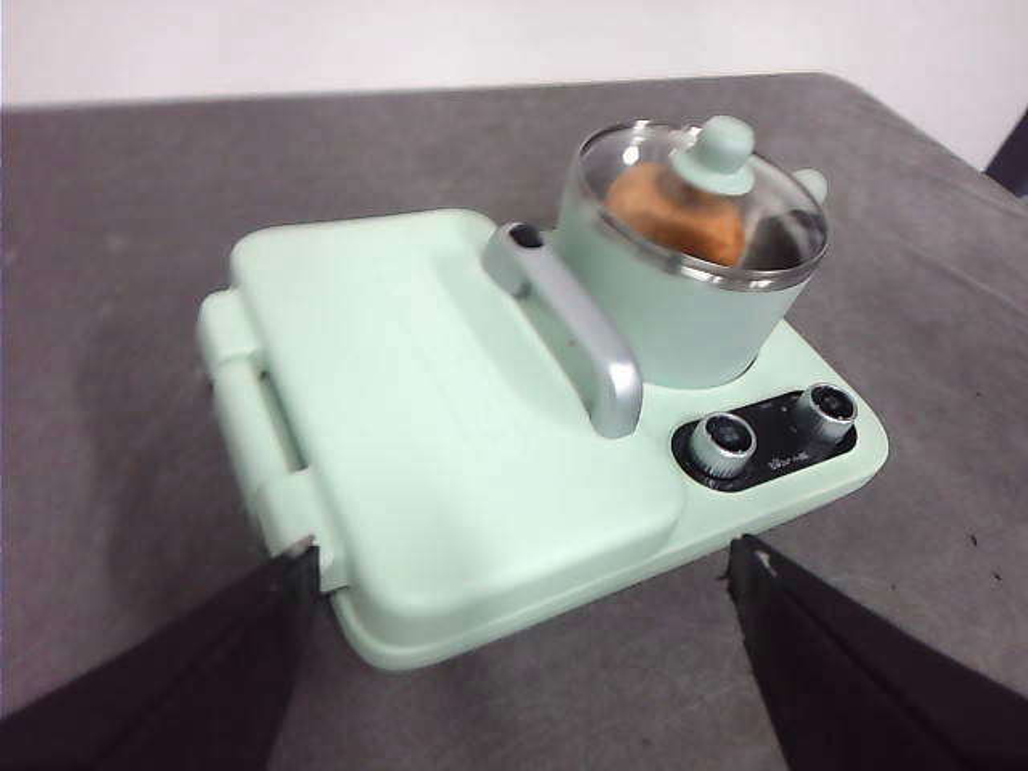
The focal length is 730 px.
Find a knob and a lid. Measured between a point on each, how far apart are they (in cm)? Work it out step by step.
Knob: pixel (723, 442), depth ~ 39.8 cm
Lid: pixel (701, 208), depth ~ 42.6 cm
Offset in the image plane ~ 13.5 cm
Depth offset = 42.6 - 39.8 = 2.8 cm
Distance = sqrt(offset in the image plane**2 + depth offset**2) = sqrt(13.5**2 + 2.8**2) = 13.8 cm
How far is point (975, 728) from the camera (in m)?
0.069
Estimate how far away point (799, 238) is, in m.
0.441
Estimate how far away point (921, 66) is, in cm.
115.1
